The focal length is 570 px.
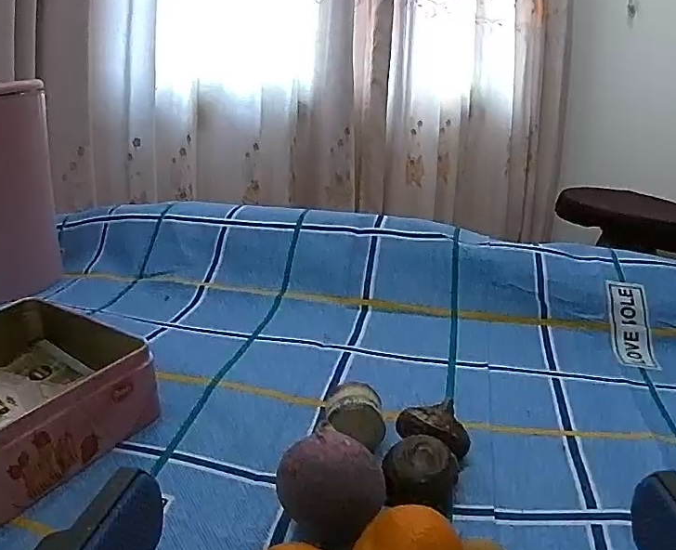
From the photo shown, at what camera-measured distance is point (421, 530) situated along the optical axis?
0.201 m

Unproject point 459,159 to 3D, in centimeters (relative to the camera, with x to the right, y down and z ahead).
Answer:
(44.9, -43.8, 208.0)

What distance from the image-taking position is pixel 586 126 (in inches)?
96.02

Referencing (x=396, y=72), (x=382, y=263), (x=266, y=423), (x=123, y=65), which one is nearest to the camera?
(x=266, y=423)

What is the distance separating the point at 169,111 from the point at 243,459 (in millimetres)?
1124

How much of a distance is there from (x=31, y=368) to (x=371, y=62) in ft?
4.770

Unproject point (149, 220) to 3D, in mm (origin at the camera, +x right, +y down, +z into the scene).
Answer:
(-206, -60, 599)

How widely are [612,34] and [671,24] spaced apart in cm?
29.7

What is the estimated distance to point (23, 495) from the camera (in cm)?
24.7

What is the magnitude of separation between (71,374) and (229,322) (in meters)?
0.146

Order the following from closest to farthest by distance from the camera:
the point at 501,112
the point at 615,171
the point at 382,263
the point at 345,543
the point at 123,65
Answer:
1. the point at 345,543
2. the point at 382,263
3. the point at 123,65
4. the point at 501,112
5. the point at 615,171

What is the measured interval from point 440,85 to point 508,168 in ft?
1.726

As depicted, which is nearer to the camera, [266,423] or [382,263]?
[266,423]

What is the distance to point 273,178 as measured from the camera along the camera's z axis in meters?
1.512

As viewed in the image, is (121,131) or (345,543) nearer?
(345,543)

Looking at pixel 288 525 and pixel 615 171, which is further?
pixel 615 171

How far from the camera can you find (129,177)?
3.985 ft

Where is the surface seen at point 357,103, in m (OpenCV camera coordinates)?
(0.052, -0.497, 1.604)

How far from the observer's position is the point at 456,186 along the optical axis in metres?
2.146

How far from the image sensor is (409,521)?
20.6 cm

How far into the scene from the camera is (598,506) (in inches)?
9.95

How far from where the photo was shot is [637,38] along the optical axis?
217.1 centimetres

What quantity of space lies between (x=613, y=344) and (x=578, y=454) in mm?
173
